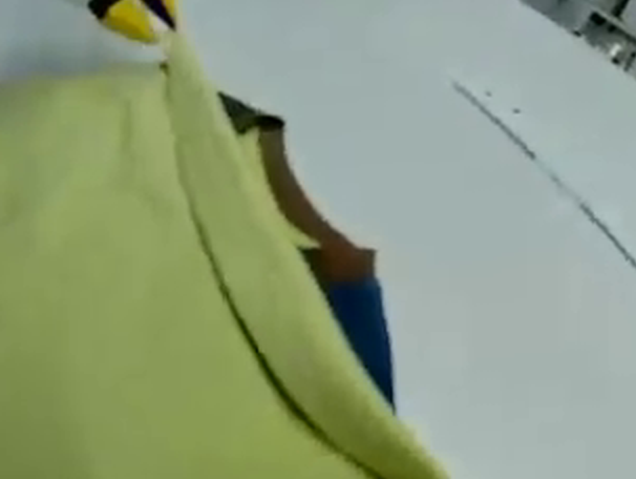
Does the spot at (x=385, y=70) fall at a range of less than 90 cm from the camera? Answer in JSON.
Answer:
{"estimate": true}
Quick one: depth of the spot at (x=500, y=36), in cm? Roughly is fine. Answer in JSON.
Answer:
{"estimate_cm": 59}
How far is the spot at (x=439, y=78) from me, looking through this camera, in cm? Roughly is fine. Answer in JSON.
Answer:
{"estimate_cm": 41}
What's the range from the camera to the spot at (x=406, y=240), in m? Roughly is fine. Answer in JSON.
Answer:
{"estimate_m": 0.24}
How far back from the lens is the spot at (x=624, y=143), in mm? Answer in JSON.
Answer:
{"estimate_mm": 430}
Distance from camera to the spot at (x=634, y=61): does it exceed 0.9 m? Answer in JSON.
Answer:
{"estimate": true}
